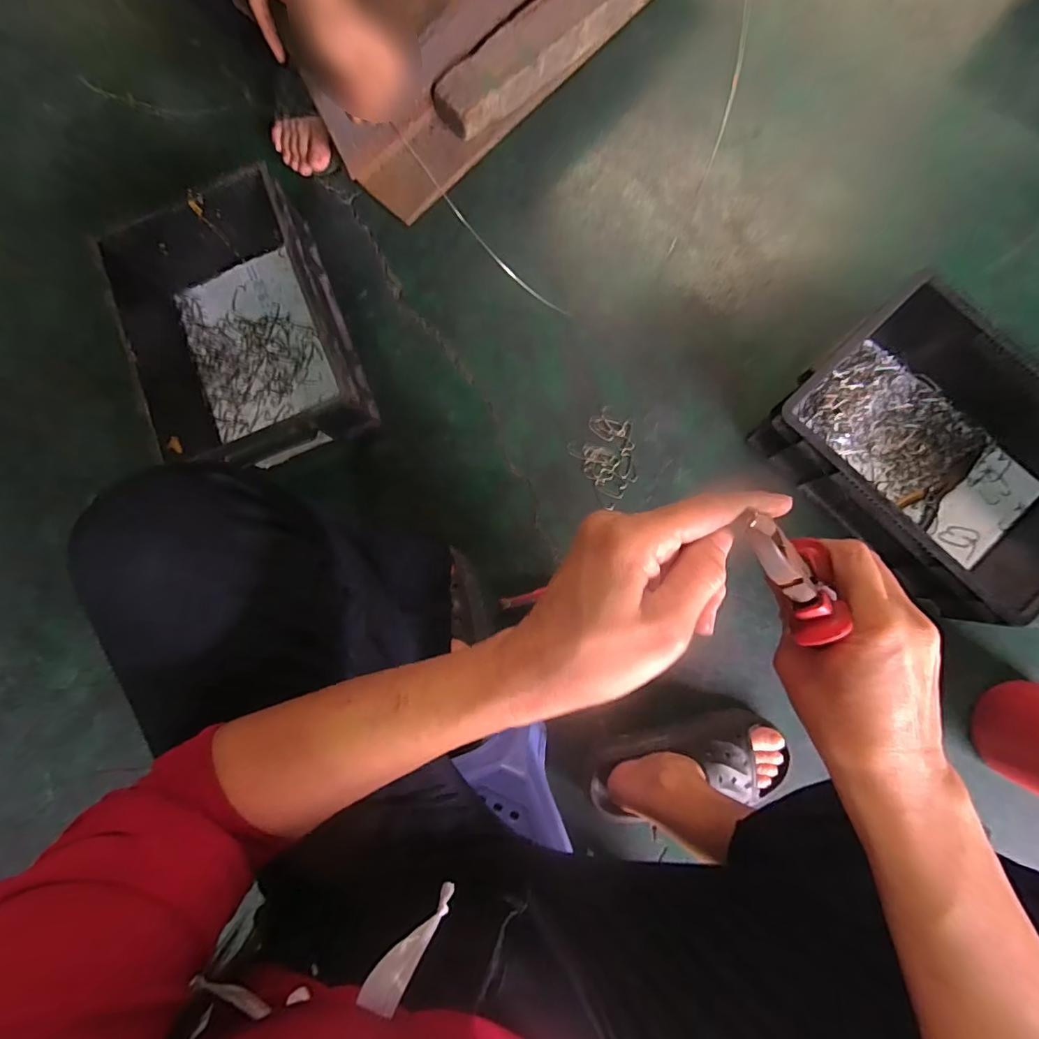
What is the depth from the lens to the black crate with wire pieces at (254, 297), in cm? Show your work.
Opposite edges: (188, 193), (287, 459)
True span across the line of sight ≈ 37.3 cm
Apparent span = √((287 - 188)² + (459 - 193)²) = 284 px
Focal length ≈ 500 px
Depth = focal length × true span / apparent span = 500 × 37.3 / 284 = 65.7 cm
